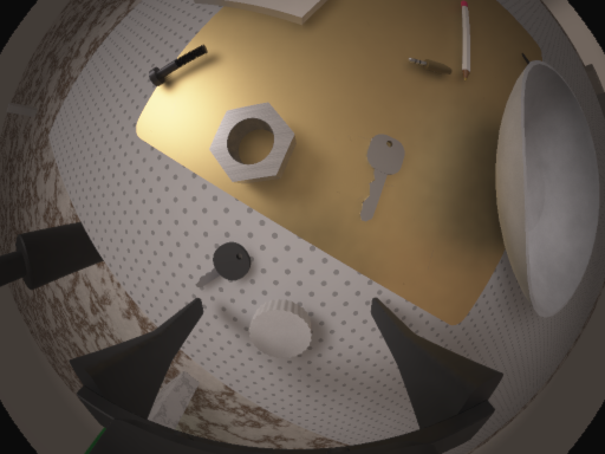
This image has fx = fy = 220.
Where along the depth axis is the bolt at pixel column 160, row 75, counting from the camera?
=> The bolt at pixel column 160, row 75 sits 101 mm from the camera.
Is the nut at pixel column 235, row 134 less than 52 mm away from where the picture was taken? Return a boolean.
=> False
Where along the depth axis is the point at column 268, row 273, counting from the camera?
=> The estimated depth of the point at column 268, row 273 from the camera is 130 mm.
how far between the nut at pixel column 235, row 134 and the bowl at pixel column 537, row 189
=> distance from the nut at pixel column 235, row 134 to the bowl at pixel column 537, row 189 is roughly 253 mm
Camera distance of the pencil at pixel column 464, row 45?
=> From the viewpoint of this photo, the pencil at pixel column 464, row 45 is 96 mm away.
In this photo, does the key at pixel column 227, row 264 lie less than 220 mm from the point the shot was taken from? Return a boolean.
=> True
